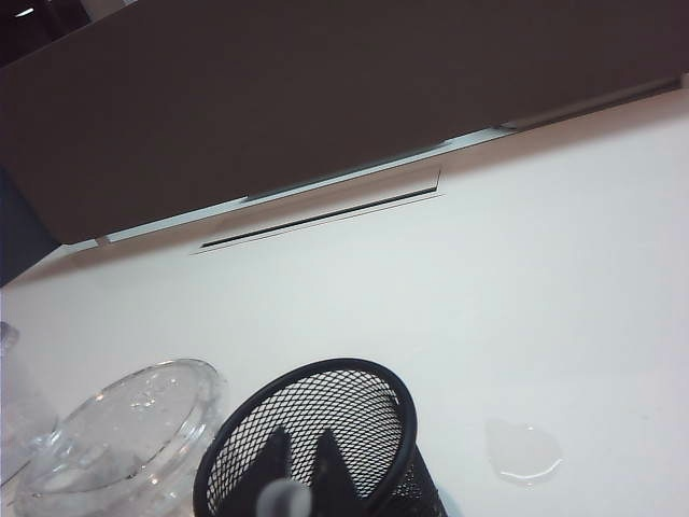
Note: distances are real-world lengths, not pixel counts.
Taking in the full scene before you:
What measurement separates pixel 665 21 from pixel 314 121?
1.532 feet

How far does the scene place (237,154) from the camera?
0.805m

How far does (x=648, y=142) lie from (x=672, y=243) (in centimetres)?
20.9

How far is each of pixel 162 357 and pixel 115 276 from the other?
0.346 m

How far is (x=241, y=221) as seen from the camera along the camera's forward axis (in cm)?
80.2

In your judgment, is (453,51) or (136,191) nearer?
(453,51)

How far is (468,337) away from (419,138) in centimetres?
44.2

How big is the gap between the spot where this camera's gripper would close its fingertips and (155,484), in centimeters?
12.6

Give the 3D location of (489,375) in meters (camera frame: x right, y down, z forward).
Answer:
(0.091, 0.078, 0.321)

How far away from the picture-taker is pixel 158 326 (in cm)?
56.7

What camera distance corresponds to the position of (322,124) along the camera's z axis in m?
0.747

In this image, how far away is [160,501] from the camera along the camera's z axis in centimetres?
19.4

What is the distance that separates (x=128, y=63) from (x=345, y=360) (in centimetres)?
70.4

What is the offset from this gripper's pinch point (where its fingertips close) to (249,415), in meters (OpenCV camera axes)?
(-0.036, 0.032, 0.120)

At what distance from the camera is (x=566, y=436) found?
0.264 meters

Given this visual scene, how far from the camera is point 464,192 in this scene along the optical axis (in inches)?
23.04

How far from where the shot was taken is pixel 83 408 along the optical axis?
0.249 meters

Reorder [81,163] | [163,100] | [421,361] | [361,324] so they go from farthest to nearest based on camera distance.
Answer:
[81,163] > [163,100] > [361,324] > [421,361]

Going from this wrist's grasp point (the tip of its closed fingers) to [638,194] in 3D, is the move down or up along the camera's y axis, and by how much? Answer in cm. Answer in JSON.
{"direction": "up", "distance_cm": 9.4}

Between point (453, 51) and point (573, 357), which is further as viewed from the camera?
point (453, 51)

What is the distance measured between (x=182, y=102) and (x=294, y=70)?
0.636 feet

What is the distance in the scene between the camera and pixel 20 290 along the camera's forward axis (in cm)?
91.7

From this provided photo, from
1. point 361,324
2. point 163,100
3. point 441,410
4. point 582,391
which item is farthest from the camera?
point 163,100

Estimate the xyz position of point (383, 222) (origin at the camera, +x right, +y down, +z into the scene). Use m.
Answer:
(0.040, -0.042, 0.595)

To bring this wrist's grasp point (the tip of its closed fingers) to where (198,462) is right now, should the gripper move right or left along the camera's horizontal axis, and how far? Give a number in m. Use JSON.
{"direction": "left", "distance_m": 0.054}

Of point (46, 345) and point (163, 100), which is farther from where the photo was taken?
point (163, 100)

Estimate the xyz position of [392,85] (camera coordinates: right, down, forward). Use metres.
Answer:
(0.059, -0.241, 0.691)
